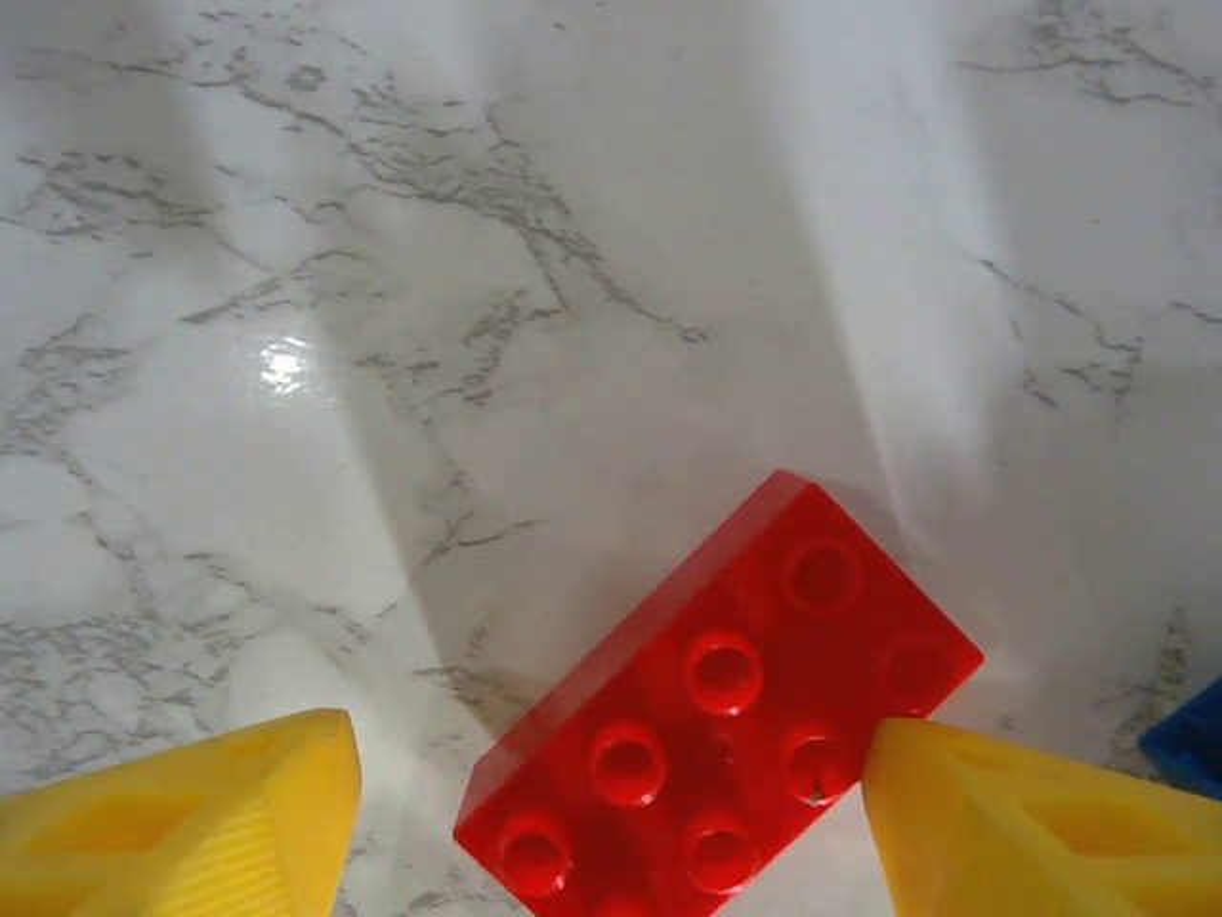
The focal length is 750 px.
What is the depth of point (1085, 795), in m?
0.07
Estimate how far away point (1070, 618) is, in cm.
10.9
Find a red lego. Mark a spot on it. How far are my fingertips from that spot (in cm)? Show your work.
Where the fingertips would meet: at (615, 754), depth ≈ 9.3 cm
Red lego: at (728, 705), depth ≈ 9.1 cm
Forward = object depth - fingertip depth = 9.1 - 9.3 = -0.2 cm
Right of the fingertips ≈ 1.4 cm
Down from the fingertips ≈ -0.7 cm
Distance = sqrt(forward^2 + right^2 + down^2) = sqrt((-0.2)^2 + 1.4^2 + (-0.7)^2) = 1.6 cm
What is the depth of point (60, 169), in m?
0.12
